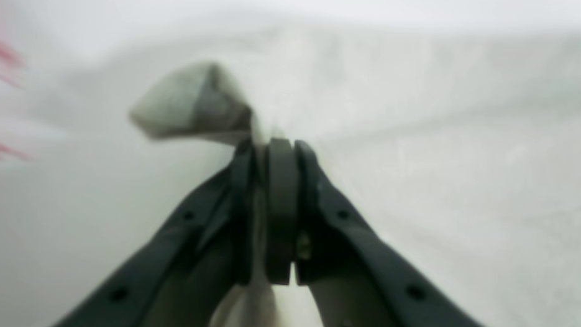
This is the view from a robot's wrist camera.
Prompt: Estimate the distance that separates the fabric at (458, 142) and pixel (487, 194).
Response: 3 centimetres.

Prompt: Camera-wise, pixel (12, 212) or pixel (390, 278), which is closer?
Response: Pixel (390, 278).

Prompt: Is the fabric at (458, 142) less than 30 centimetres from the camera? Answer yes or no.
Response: Yes.

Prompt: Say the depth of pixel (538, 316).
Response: 16 centimetres.

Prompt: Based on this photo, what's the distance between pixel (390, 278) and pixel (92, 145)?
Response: 15 centimetres.

